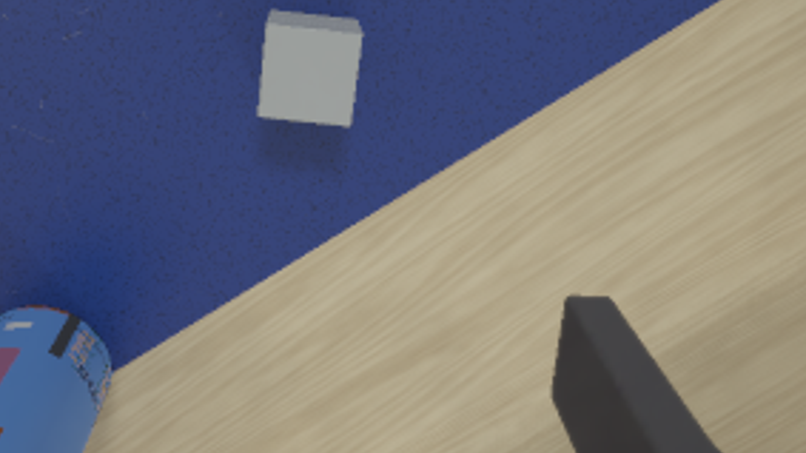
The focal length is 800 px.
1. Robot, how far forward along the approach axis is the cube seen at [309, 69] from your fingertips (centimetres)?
21.3 centimetres
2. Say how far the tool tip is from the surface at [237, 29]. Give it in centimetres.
25.1 centimetres
